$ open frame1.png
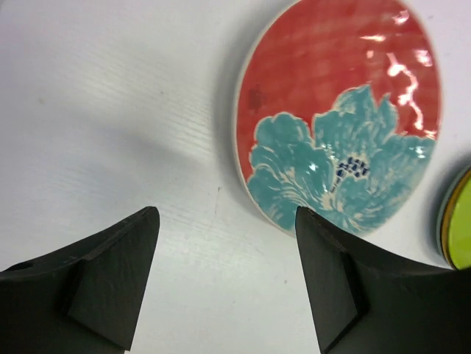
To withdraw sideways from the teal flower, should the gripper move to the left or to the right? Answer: left
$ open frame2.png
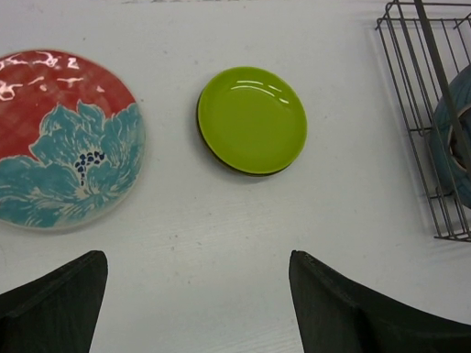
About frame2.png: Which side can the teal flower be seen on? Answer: left
